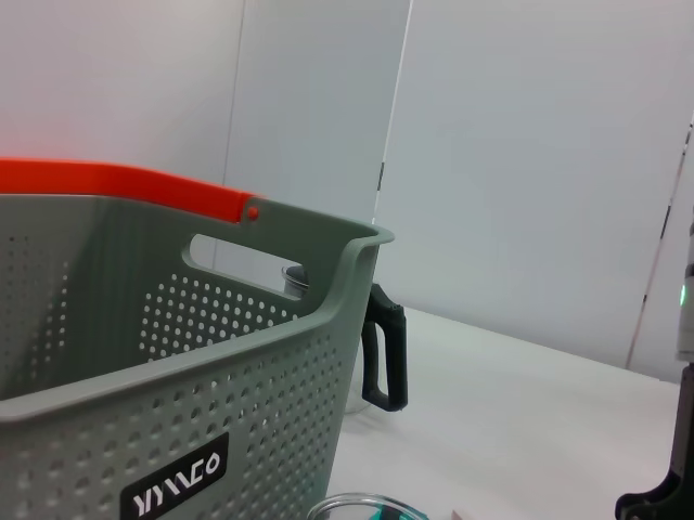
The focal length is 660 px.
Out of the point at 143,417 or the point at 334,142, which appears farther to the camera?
the point at 334,142

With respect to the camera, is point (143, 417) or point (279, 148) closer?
point (143, 417)

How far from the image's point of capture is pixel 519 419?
65.0 centimetres

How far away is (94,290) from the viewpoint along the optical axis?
49.8 centimetres

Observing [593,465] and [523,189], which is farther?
[523,189]

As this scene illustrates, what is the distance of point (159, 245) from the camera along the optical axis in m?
0.497

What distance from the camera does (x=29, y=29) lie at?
436mm

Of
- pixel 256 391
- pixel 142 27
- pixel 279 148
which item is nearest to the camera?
pixel 256 391

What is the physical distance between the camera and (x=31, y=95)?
1.474 ft

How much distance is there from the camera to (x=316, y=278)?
1.435 ft

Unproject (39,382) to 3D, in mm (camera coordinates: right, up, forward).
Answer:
(-220, -87, 488)

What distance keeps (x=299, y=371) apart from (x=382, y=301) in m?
0.236

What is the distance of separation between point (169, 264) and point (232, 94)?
0.699 ft

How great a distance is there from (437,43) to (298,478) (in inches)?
28.44

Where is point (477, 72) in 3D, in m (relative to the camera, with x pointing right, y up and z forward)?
(0.187, 0.263, 0.907)

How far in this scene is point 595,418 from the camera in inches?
27.02

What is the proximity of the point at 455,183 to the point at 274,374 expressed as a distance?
68.5cm

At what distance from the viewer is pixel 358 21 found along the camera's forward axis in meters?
0.811

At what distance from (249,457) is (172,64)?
0.371 metres

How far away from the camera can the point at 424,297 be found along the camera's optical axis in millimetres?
988

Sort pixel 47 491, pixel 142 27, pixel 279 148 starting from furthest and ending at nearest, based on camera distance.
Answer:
pixel 279 148 > pixel 142 27 > pixel 47 491

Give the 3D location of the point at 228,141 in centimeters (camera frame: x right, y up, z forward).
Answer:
(-10.9, 11.9, 64.3)

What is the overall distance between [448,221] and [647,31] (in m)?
0.343
